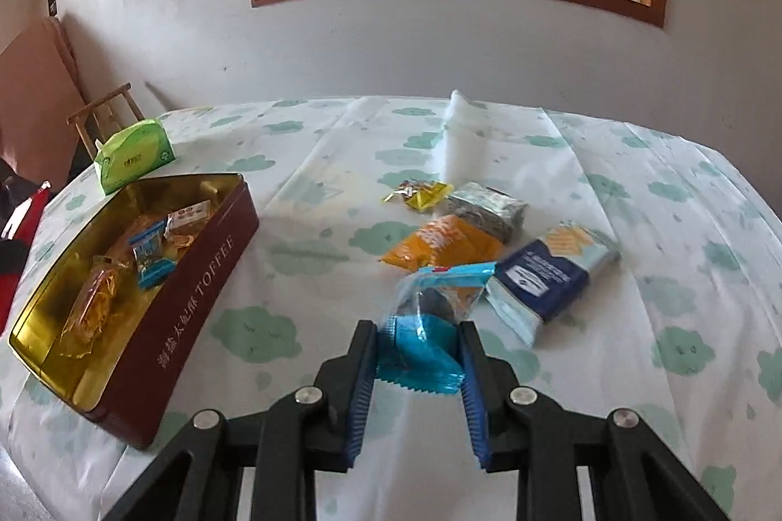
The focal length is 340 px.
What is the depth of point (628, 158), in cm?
41.3
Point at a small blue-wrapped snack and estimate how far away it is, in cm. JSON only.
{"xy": [419, 336], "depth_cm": 10.5}
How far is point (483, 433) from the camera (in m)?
0.070
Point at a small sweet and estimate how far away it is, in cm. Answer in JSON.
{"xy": [444, 242], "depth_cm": 23.1}
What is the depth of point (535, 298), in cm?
21.2
